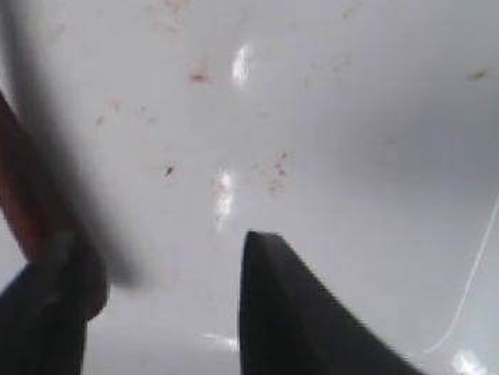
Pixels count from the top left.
How big is the sideways gap from the hand to the tray at column 317, row 17, and which way? Right: 1.3 inches.
Quick one: in the hand's frame, is the tray at column 317, row 17 up or down from the tool line, and how far? Up: 1.4 inches.
Suppose you drive the end effector forward by 0.81 inches. Would you still come up short of the tray at column 317, row 17? Yes.
